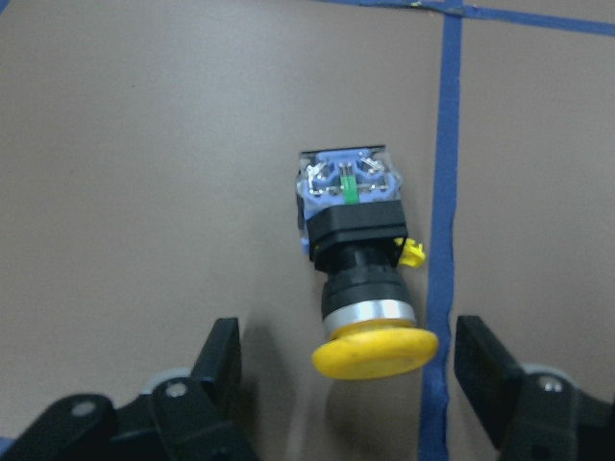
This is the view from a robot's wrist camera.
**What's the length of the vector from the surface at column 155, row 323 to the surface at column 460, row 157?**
145 mm.

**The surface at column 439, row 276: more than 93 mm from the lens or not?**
Yes.

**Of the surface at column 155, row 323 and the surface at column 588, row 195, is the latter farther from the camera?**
Yes.

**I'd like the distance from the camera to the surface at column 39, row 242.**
181 mm.

